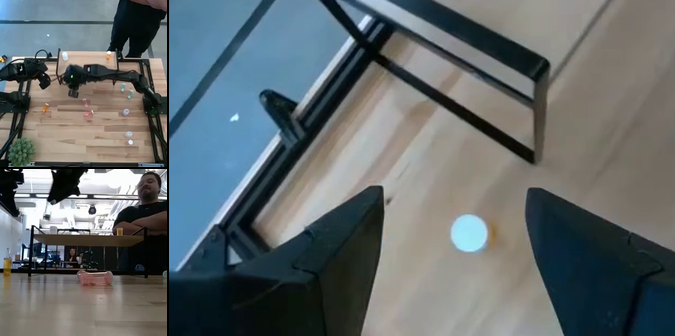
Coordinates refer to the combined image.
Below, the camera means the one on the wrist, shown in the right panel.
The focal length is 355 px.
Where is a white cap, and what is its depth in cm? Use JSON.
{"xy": [469, 235], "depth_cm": 25.0}
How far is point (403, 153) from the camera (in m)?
0.35
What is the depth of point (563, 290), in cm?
8.5
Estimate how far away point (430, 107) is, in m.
0.35
